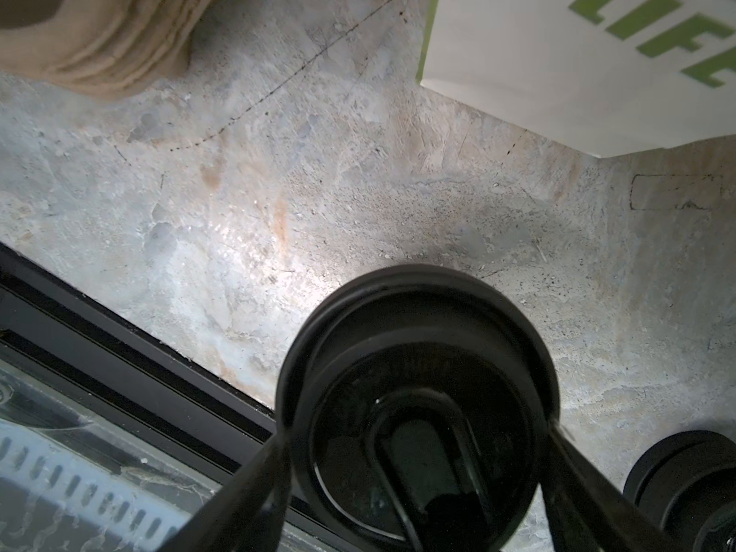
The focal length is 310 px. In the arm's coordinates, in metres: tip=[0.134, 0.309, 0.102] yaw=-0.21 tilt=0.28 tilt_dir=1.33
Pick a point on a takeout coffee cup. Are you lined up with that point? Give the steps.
Takeout coffee cup: pixel (415, 343)
Spot straight below the gripper: (411, 449)
Error right in the picture ≈ 0.002 m
Error up in the picture ≈ 0.036 m
Picture right, in the arm's axes = (cos(yaw), sin(yaw)) = (cos(-0.21), sin(-0.21)) = (0.978, -0.208)
Picture up, in the arm's axes = (-sin(yaw), cos(yaw)) = (0.208, 0.978)
Move = error right × picture right + error up × picture up = 0.002 × (0.978, -0.208) + 0.036 × (0.208, 0.978) = (0.009, 0.035) m
Goal = tip + move = (0.134, 0.309) + (0.009, 0.035) = (0.143, 0.344) m
Length of the move = √(0.009² + 0.035²) = 0.036 m
Lined up (within 0.02 m)? 0.036 ≥ 0.02, so no
